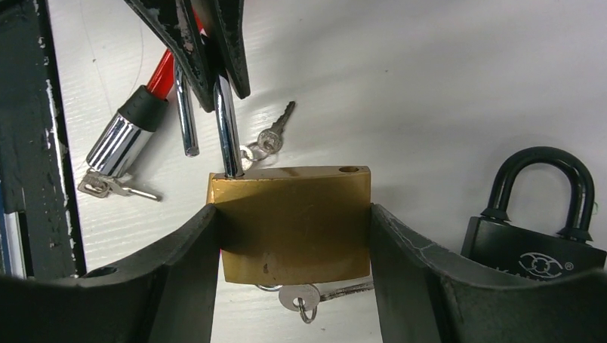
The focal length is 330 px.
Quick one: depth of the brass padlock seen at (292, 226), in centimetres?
I'd say 13.2 centimetres.
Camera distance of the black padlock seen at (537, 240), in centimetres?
14.2 centimetres, roughly.
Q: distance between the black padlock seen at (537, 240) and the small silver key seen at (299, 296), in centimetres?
Around 11.9 centimetres, point to point.
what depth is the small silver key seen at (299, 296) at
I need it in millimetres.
Roughly 181 millimetres from the viewpoint.
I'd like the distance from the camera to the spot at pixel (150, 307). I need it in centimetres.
It's about 6.9 centimetres away.
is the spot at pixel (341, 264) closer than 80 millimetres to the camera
No
